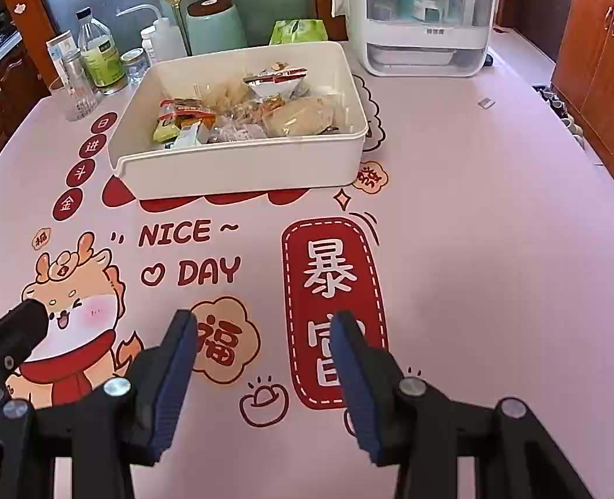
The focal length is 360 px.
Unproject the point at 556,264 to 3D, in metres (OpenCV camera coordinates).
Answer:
(0.308, 0.024, 0.358)

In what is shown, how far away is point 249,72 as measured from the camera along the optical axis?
51.9 centimetres

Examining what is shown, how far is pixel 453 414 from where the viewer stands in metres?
0.070

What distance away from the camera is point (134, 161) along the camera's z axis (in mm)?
364

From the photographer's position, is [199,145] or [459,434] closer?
[459,434]

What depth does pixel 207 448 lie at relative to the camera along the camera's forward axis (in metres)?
0.275

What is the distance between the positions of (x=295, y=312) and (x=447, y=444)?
0.951ft

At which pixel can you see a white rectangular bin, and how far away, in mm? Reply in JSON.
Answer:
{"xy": [146, 181], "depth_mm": 396}

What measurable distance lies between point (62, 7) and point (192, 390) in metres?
0.814

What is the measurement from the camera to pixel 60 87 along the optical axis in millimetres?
648

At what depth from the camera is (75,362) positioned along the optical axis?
314 millimetres

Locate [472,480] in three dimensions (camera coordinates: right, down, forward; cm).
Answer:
(15.5, 20.8, 24.6)

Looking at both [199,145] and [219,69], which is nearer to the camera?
[199,145]

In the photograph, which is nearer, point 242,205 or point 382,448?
point 382,448

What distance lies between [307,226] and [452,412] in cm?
34.0

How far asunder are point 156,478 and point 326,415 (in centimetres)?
16.8

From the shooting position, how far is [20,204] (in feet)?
1.475

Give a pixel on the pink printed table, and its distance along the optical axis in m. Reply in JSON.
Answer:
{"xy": [495, 268], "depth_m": 0.362}

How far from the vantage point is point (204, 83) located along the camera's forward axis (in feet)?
1.726
